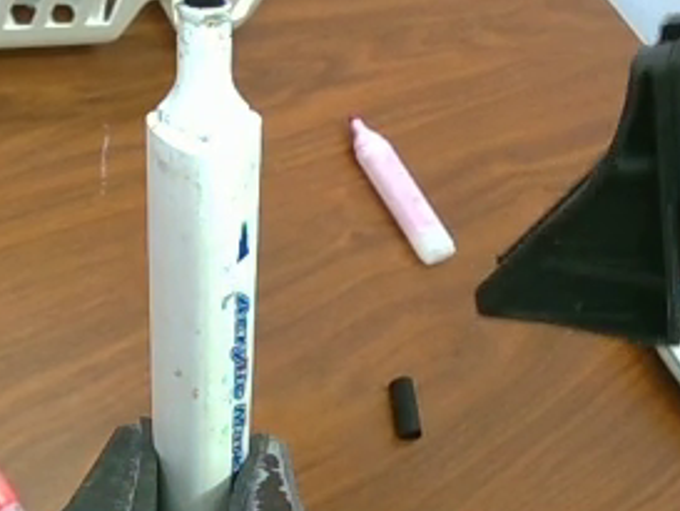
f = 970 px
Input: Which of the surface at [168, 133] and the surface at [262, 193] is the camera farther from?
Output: The surface at [262, 193]
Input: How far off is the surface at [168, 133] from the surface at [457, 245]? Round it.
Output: Around 19 inches
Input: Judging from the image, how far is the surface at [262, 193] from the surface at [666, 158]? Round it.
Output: Around 10 inches
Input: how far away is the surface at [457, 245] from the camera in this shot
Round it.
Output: Around 23 inches
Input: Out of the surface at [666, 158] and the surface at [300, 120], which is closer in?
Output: The surface at [666, 158]
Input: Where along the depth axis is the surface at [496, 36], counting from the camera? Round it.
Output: Around 29 inches
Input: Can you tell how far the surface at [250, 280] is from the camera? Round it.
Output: Around 4 inches
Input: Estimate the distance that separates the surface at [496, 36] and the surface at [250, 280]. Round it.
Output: Around 26 inches
